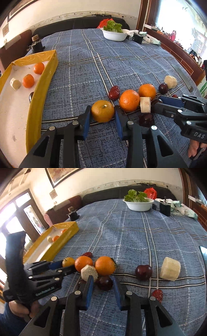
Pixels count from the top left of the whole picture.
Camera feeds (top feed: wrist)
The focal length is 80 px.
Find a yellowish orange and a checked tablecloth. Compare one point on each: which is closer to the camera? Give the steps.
Yellowish orange: at (103, 111), depth ≈ 9.9 cm
Checked tablecloth: at (82, 67), depth ≈ 19.3 cm
Compare the depths: 9.9 < 19.3
Closer: yellowish orange
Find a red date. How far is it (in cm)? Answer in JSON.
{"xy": [114, 92], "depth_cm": 13.8}
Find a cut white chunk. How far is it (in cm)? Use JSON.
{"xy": [145, 104], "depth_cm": 10.4}
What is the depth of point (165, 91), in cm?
14.8
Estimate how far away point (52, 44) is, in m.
0.30
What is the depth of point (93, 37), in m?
0.36
